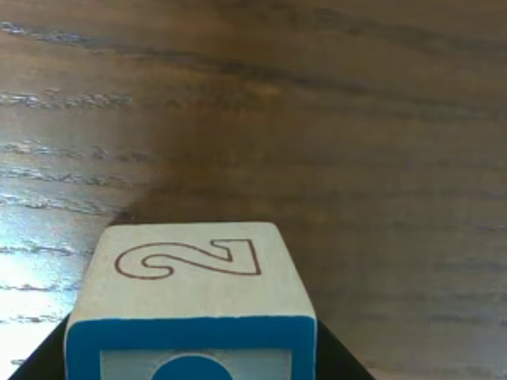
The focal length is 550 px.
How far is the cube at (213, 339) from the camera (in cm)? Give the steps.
Real size ≈ 3.1 cm
Endpoints: (65, 339), (314, 339)
Apparent size = 314 - 65 = 249 px
Depth = focal length * real size / apparent size = 550 * 3.1 / 249 = 6.8 cm
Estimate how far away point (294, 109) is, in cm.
8.9
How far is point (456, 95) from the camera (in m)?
0.089
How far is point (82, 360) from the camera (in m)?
0.069
